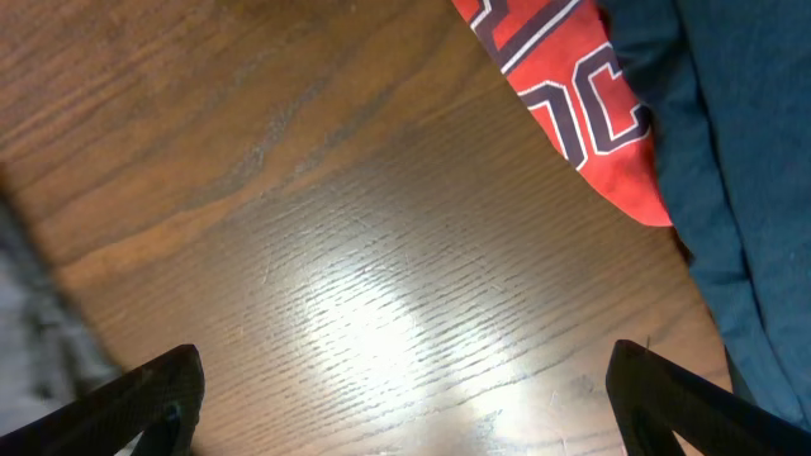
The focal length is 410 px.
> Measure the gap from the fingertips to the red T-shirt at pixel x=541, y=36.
about 15.7 centimetres
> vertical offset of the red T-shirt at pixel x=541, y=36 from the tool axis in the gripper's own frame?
up 7.3 centimetres
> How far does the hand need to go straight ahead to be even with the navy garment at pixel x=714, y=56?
about 9.8 centimetres
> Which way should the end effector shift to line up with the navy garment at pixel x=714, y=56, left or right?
right
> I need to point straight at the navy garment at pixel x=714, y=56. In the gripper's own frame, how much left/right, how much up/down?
right 11.9 centimetres and up 6.6 centimetres
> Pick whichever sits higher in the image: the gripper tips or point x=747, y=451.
the gripper tips
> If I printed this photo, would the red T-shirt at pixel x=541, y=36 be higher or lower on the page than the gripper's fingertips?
higher
